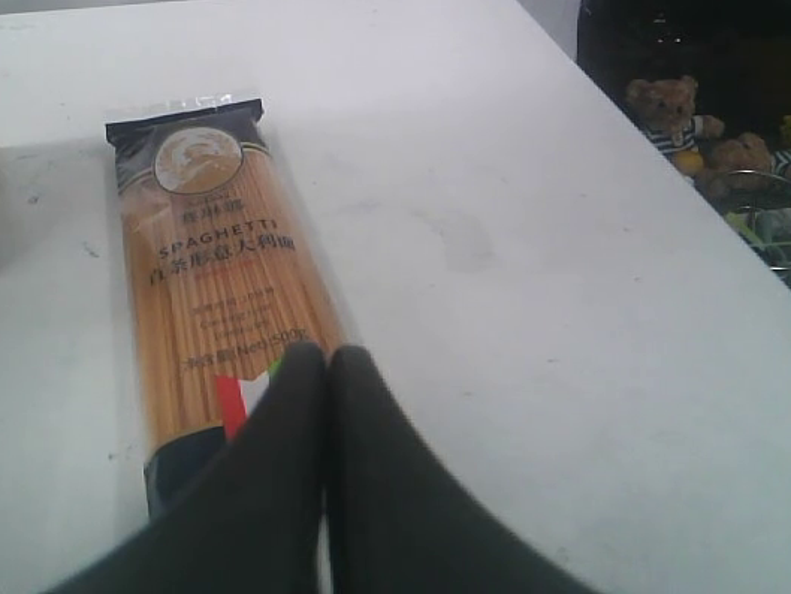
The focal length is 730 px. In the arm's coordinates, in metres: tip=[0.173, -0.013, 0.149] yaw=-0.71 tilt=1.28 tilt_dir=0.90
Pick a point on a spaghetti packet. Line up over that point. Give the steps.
Spaghetti packet: at (226, 286)
Where the gripper would land: below the picture
Gap right in the picture: about -0.057 m
Gap up in the picture: about 0.166 m
Picture right, in the arm's axes = (cos(yaw), sin(yaw)) = (cos(-0.71), sin(-0.71)) = (0.758, -0.652)
Picture up, in the arm's axes = (-sin(yaw), cos(yaw)) = (0.652, 0.758)
Move = gap right * picture right + gap up * picture up = -0.057 * (0.758, -0.652) + 0.166 * (0.652, 0.758) = (0.065, 0.163) m
Target = tip + move = (0.173, -0.013) + (0.065, 0.163) = (0.238, 0.150) m
Length of the move = sqrt(0.065^2 + 0.163^2) = 0.175 m
Lined up before the move (within 0.02 m)? 0.175 >= 0.02, so no
